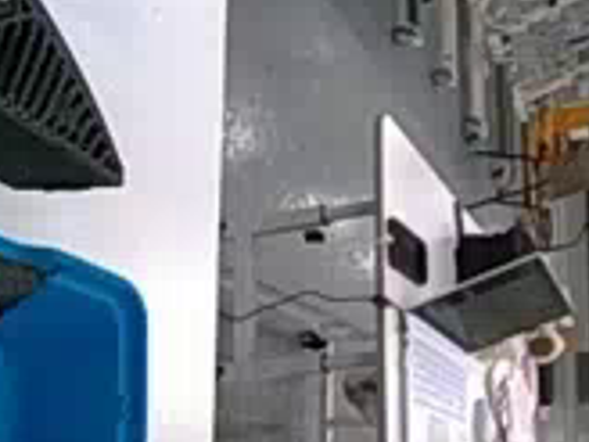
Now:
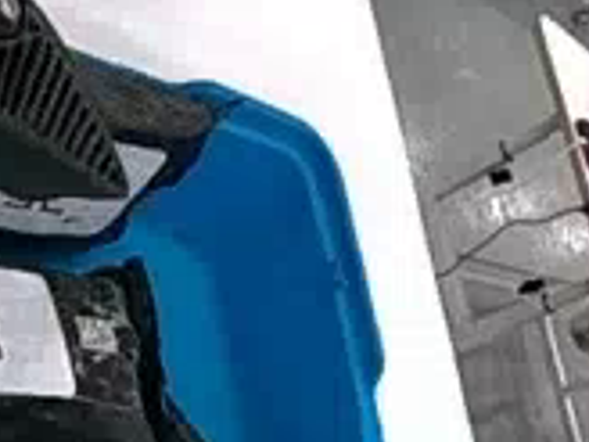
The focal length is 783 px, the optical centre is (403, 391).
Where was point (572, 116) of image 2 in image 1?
[386, 212]
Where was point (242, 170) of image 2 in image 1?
[64, 306]
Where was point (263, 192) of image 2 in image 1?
[79, 323]
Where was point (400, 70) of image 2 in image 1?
[254, 80]
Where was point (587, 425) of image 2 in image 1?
out of view
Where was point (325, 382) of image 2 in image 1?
out of view
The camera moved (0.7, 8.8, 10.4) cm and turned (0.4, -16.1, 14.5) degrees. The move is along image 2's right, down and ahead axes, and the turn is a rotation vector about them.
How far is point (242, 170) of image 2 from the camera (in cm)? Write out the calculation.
In image 1: (64, 306)
Lens distortion: small
With the camera's turn undone = (64, 306) rotated by (-0.4, 16.1, -14.5) degrees = (292, 372)
Parallax in y = 372 - 170 = 202 px
Pixels from centre = 372 - 391 = -19 px
Depth = (focal length × move down - pixels from centre × move ahead) / parallax = (783 × 8.8 - (-19) × 10.4) / 202 = (6890.4 - (-197.6)) / 202 = 7088 / 202 = 35.1 cm
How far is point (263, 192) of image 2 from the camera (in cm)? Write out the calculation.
In image 1: (79, 323)
Lens distortion: small
With the camera's turn undone = (79, 323) rotated by (-0.4, 16.1, -14.5) degrees = (308, 384)
Parallax in y = 384 - 192 = 192 px
Pixels from centre = 384 - 391 = -7 px
Depth = (focal length × move down - pixels from centre × move ahead) / parallax = (783 × 8.8 - (-7) × 10.4) / 192 = (6890.4 - (-72.8)) / 192 = 6963.2 / 192 = 36.3 cm
